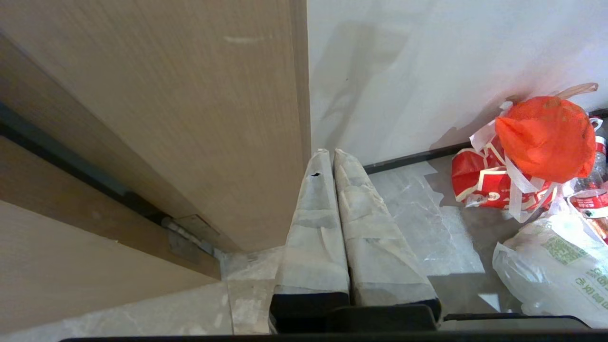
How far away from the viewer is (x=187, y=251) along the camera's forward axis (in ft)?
1.99

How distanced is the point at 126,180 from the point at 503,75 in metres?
0.73

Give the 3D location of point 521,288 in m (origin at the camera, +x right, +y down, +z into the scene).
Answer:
(0.525, 0.272, 0.741)

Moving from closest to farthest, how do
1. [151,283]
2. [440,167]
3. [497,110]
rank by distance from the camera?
[151,283] < [497,110] < [440,167]

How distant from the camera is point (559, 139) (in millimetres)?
629

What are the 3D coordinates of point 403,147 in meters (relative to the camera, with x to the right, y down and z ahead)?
(0.273, -0.080, 0.855)

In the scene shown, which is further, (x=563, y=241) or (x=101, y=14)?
(x=563, y=241)

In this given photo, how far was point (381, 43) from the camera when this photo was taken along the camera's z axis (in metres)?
0.48

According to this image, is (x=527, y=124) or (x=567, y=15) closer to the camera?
(x=567, y=15)

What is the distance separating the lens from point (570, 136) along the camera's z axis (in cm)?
63.3

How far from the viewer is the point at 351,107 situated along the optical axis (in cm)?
62.2

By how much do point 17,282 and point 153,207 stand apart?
0.20 metres

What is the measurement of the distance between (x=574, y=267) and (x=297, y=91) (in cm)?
75.6

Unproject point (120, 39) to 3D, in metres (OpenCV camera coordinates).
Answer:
(-0.126, -0.093, 0.209)

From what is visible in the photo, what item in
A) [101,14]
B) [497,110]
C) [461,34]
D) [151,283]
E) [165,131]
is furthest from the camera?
[497,110]

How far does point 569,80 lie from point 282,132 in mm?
788

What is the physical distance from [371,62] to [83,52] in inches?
16.45

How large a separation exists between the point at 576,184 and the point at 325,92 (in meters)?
0.81

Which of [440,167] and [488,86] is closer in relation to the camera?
[488,86]

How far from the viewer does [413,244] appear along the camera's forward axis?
84.8 cm

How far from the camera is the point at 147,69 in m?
0.23

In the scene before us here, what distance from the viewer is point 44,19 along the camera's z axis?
0.19m

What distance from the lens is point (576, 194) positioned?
32.84 inches
